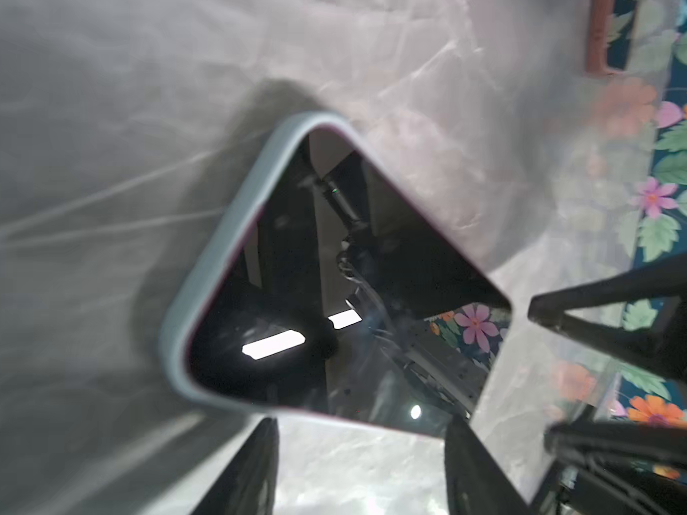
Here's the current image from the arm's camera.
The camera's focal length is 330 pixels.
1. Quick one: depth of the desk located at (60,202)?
6.6 centimetres.
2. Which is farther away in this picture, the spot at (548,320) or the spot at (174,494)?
The spot at (548,320).
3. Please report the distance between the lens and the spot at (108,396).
7.9 centimetres.
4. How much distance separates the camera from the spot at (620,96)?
29.1 centimetres.
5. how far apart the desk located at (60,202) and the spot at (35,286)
1.6 centimetres.
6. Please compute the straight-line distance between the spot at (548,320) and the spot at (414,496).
11.6 centimetres.
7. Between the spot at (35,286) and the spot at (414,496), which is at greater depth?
The spot at (414,496).
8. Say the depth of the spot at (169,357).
8.4 centimetres.
